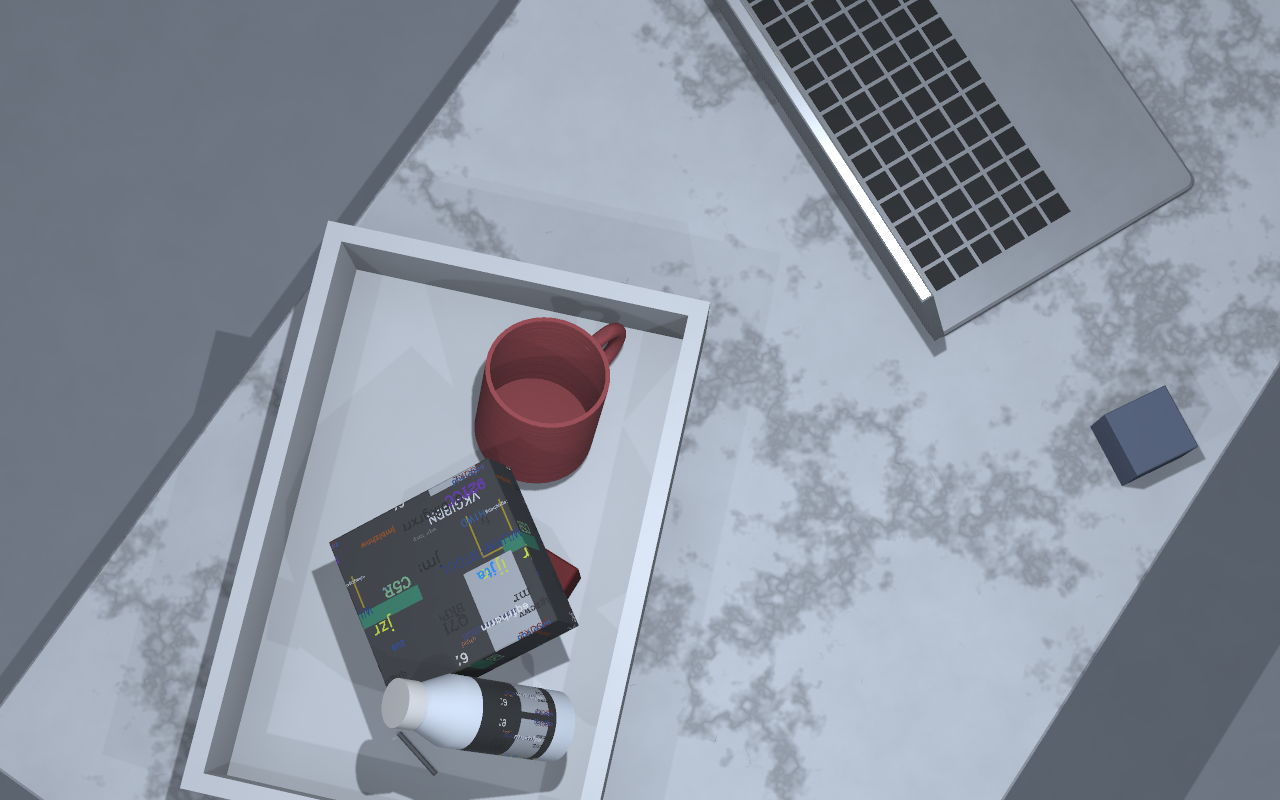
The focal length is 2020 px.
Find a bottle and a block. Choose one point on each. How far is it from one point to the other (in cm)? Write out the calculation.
Bottle: at (482, 716), depth ≈ 122.2 cm
Block: at (1143, 435), depth ≈ 134.0 cm
Gap across the image ≈ 46.2 cm
Depth gap = 134.0 - 122.2 = 11.8 cm
Straight-line distance = √(gap across the image² + depth gap²) = √(46.2² + 11.8²) = 47.7 cm
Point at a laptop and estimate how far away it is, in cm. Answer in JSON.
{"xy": [964, 136], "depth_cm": 141.6}
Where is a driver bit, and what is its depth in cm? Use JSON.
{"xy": [417, 753], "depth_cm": 134.0}
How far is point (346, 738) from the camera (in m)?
1.345
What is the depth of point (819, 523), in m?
1.376
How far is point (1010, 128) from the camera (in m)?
1.417
